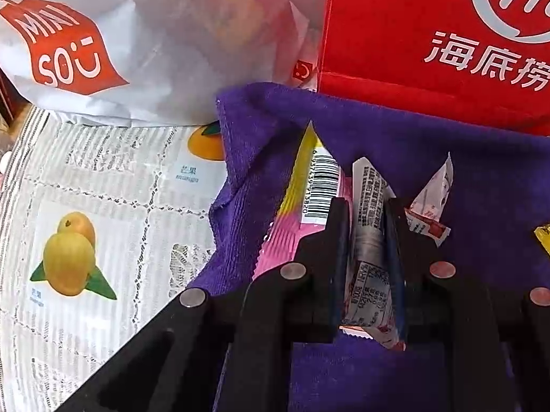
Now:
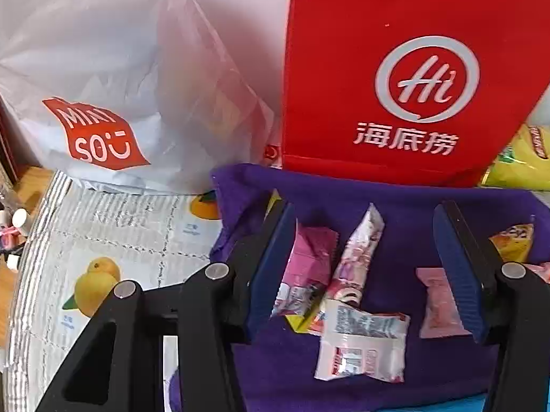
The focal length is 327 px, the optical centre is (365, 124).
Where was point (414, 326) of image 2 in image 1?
hidden
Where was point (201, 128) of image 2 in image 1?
[200, 28]
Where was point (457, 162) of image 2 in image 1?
[548, 102]
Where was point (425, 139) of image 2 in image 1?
[518, 66]
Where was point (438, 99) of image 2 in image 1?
[548, 11]
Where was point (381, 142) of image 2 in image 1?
[461, 63]
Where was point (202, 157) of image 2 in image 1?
[201, 72]
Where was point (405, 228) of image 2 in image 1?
[473, 183]
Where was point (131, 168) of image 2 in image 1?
[105, 90]
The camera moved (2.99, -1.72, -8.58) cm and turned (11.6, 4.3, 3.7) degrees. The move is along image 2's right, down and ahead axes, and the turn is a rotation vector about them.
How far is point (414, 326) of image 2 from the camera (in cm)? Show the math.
Same point in image 1: hidden, so can't triangulate
Depth by eye ≈ 24.3 cm
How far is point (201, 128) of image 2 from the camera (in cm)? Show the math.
Same point in image 1: (200, 28)
Lens distortion: too large to triangulate
Depth by eye ≈ 23.8 cm
